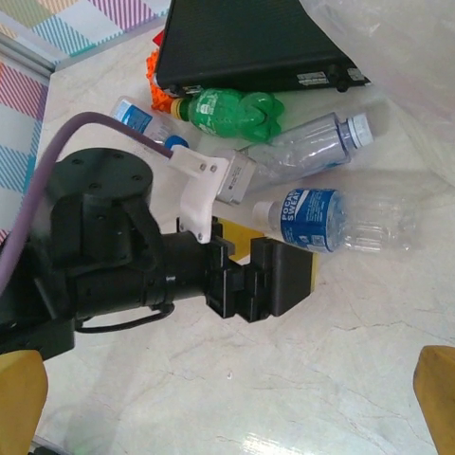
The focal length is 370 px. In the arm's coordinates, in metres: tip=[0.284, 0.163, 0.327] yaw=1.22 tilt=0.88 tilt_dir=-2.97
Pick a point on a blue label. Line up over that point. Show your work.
Blue label: pixel (308, 209)
Going straight down, the gripper lands at: (401, 340)
Gap right in the image ≈ -0.058 m
Gap up in the image ≈ 0.125 m
Image right, in the arm's axes = (cos(yaw), sin(yaw)) = (cos(1.22), sin(1.22)) = (0.344, 0.939)
Image up, in the arm's axes = (-sin(yaw), cos(yaw)) = (-0.939, 0.344)
Move = gap right × image right + gap up × image up = -0.058 × (0.344, 0.939) + 0.125 × (-0.939, 0.344) = (-0.137, -0.011) m
Goal = tip + move = (0.284, 0.163) + (-0.137, -0.011) = (0.147, 0.152) m
Length of the move = √((-0.137)² + (-0.011)²) = 0.137 m
Lined up before the move (within 0.02 m)? 0.137 ≥ 0.02, so no
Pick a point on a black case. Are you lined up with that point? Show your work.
Black case: pixel (243, 45)
Going straight down, the gripper lands at: (401, 340)
Gap right in the image ≈ -0.118 m
Gap up in the image ≈ 0.337 m
Image right, in the arm's axes = (cos(yaw), sin(yaw)) = (cos(1.22), sin(1.22)) = (0.344, 0.939)
Image up, in the arm's axes = (-sin(yaw), cos(yaw)) = (-0.939, 0.344)
Move = gap right × image right + gap up × image up = -0.118 × (0.344, 0.939) + 0.337 × (-0.939, 0.344) = (-0.357, 0.005) m
Goal = tip + move = (0.284, 0.163) + (-0.357, 0.005) = (-0.073, 0.168) m
Length of the move = √((-0.357)² + 0.005²) = 0.357 m
Lined up (within 0.02 m)? 0.357 ≥ 0.02, so no
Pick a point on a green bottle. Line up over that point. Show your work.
Green bottle: pixel (226, 113)
Going straight down, the gripper lands at: (401, 340)
Gap right in the image ≈ -0.151 m
Gap up in the image ≈ 0.263 m
Image right, in the arm's axes = (cos(yaw), sin(yaw)) = (cos(1.22), sin(1.22)) = (0.344, 0.939)
Image up, in the arm's axes = (-sin(yaw), cos(yaw)) = (-0.939, 0.344)
Move = gap right × image right + gap up × image up = -0.151 × (0.344, 0.939) + 0.263 × (-0.939, 0.344) = (-0.299, -0.051) m
Goal = tip + move = (0.284, 0.163) + (-0.299, -0.051) = (-0.015, 0.112) m
Length of the move = √((-0.299)² + (-0.051)²) = 0.303 m
Lined up before the move (within 0.02 m)? 0.303 ≥ 0.02, so no
